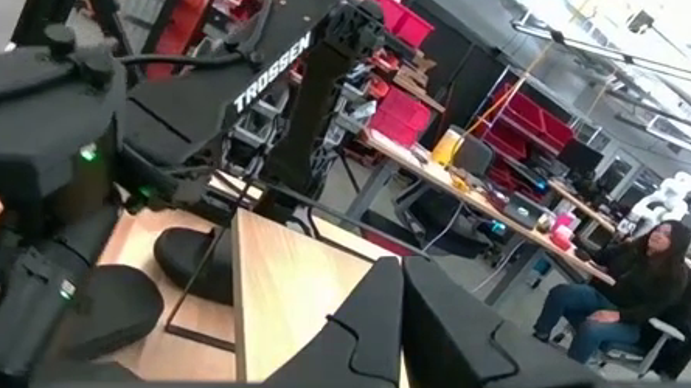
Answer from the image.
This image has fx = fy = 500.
the depth at the spot at (444,204), in cm? Just the number. 287.4
the depth at the spot at (10,218), in cm? Just the number. 23.4
the depth at the spot at (8,289), in cm? Just the number. 23.4
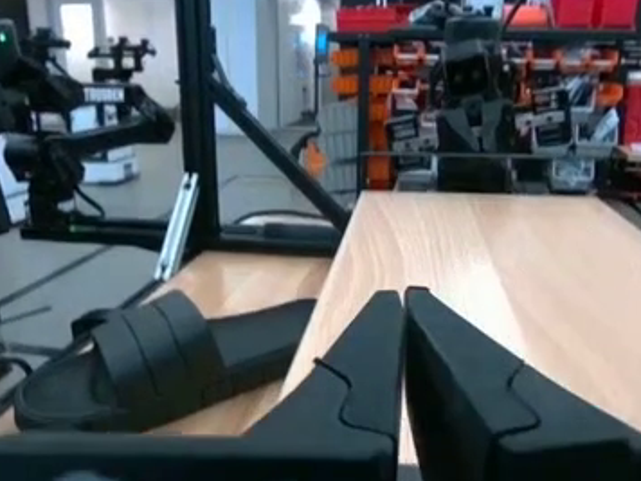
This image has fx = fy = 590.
the depth at the spot at (370,384), in cm? Just the number. 6.8
the depth at the spot at (191,141), in cm? Just the number. 75.5
the depth at the spot at (375,406), in cm? Just the number. 6.4
